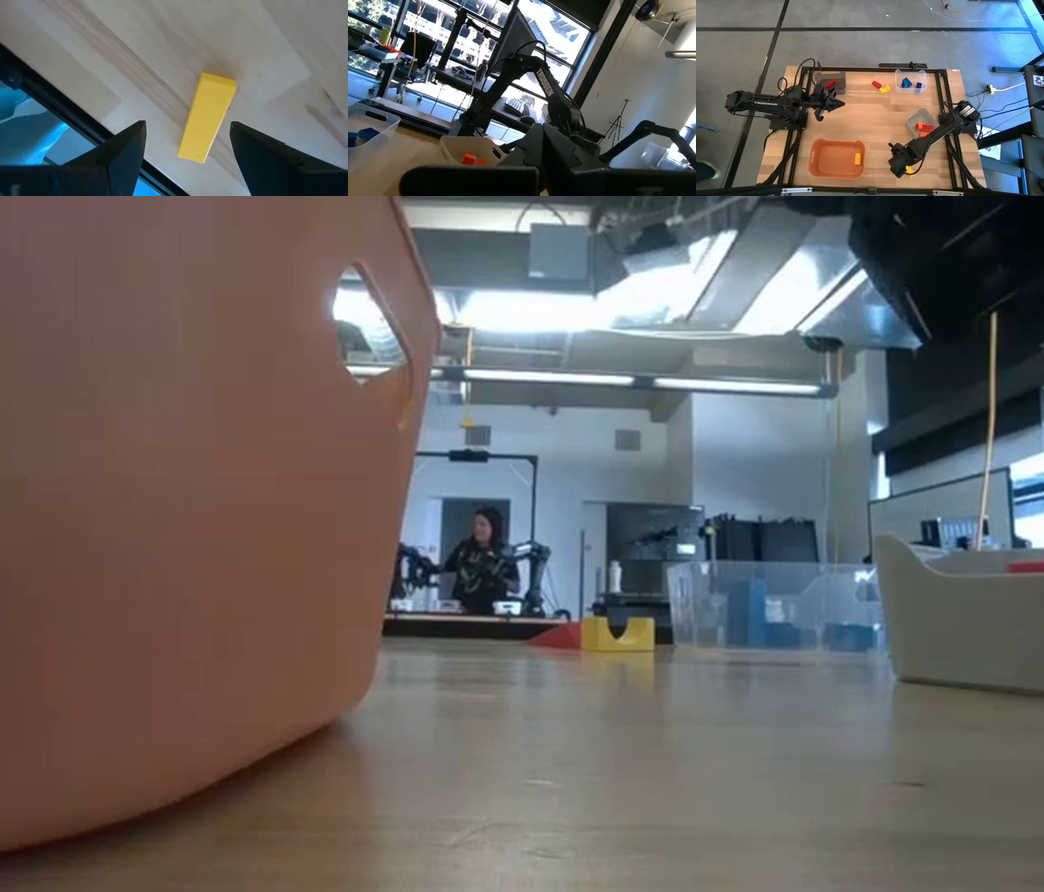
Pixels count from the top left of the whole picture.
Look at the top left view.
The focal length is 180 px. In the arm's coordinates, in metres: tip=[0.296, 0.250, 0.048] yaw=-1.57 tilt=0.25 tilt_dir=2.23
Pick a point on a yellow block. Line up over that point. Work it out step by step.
Yellow block: at (208, 117)
Going straight down, the gripper lands at: (195, 96)
Gap right in the image ≈ 0.012 m
Gap up in the image ≈ -0.018 m
Image right, in the arm's axes = (cos(yaw), sin(yaw)) = (cos(-1.57), sin(-1.57)) = (0.001, -1.000)
Image up, in the arm's axes = (-sin(yaw), cos(yaw)) = (1.000, 0.001)
Move = gap right × image right + gap up × image up = 0.012 × (0.001, -1.000) + (-0.018) × (1.000, 0.001) = (-0.018, -0.012) m
Goal = tip + move = (0.296, 0.250) + (-0.018, -0.012) = (0.278, 0.238) m
Length of the move = √((-0.018)² + (-0.012)²) = 0.022 m
Lined up already (within 0.02 m)? 0.022 ≥ 0.02, so no
